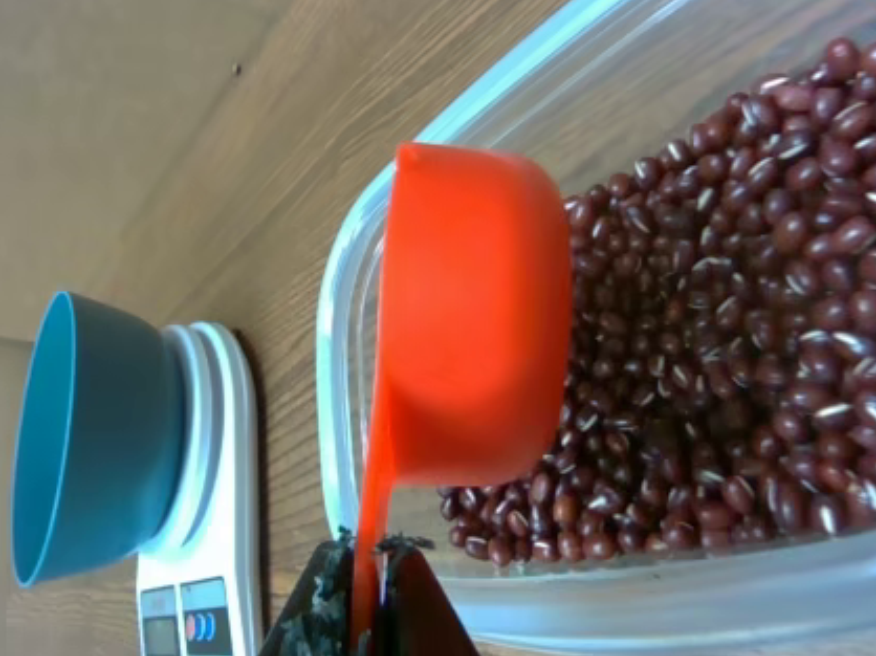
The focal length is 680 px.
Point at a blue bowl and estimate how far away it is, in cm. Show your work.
Location: (101, 418)
Edges: (89, 569), (110, 306)
Apparent size = √((110 - 89)² + (569 - 306)²) = 264 px
True size ≈ 14.0 cm
Depth = focal length × true size / apparent size = 680 × 14.0 / 264 = 36.1 cm
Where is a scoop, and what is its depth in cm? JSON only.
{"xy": [472, 294], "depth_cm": 10.2}
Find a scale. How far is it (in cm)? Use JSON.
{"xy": [198, 577], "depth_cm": 37.7}
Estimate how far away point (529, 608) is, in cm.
12.9
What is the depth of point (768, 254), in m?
0.138
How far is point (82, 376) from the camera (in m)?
0.333
